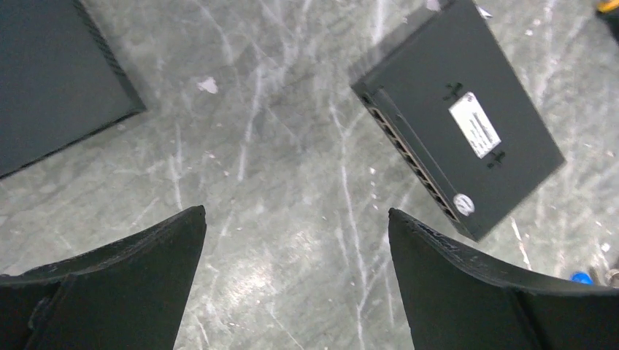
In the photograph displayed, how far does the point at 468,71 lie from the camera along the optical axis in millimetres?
224

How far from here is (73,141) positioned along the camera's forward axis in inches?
7.49

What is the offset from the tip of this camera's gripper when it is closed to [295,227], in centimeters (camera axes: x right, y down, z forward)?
(-0.4, 2.1, 9.5)

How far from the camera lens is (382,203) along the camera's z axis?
25.5 cm

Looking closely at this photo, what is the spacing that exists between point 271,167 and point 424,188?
0.13 metres

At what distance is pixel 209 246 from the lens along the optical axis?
23.4 cm

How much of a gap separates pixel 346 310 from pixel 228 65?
8.41 inches

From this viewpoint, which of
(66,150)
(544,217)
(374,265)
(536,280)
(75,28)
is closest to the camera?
(536,280)

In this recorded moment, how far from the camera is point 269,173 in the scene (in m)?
0.23

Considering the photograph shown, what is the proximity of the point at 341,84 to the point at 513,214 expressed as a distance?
0.20 meters

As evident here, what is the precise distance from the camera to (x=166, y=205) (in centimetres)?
22.3

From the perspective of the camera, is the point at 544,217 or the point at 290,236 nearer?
the point at 290,236

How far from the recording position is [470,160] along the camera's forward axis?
23.6 cm

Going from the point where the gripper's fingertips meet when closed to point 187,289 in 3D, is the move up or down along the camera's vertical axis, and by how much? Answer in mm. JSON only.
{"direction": "down", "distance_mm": 28}

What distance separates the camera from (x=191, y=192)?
0.739 ft

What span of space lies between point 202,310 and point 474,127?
24.8 centimetres

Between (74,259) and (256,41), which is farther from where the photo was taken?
(256,41)

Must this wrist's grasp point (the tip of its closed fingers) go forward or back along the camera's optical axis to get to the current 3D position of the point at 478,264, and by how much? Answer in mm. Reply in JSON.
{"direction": "back", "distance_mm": 67}

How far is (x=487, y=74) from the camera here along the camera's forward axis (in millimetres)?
228

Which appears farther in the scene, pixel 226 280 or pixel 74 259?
pixel 226 280

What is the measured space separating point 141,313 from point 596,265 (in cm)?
40.4

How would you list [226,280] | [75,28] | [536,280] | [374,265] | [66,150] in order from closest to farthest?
[536,280], [75,28], [66,150], [226,280], [374,265]

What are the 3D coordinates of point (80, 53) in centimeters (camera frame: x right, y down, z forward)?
(-13.0, -7.0, 17.7)

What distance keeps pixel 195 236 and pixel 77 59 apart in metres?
0.13

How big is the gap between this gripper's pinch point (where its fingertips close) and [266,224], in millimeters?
96

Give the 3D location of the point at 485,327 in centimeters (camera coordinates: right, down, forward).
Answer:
(3.8, 3.3, 6.8)

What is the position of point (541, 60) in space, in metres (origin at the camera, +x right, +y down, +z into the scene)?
(0.196, -0.098, 0.263)
